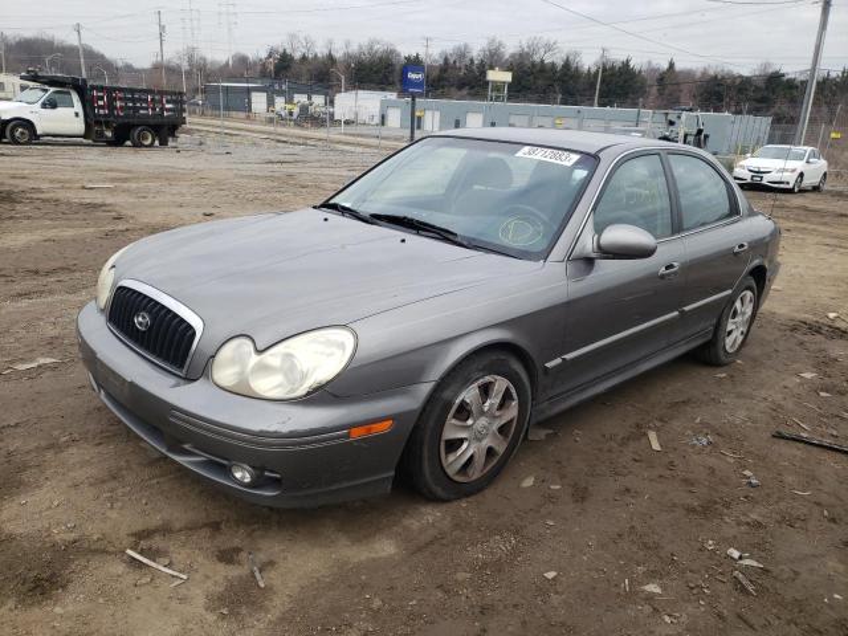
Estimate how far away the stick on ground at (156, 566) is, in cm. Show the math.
Endpoints: (124, 550), (187, 580)
Actual span ≈ 26.1 cm
Apparent span = sqrt((187 - 124)^2 + (580 - 550)^2) = 70 px
Focal length ≈ 680 px
Distance = focal length * actual span / apparent span = 680 * 26.1 / 70 = 253.5 cm
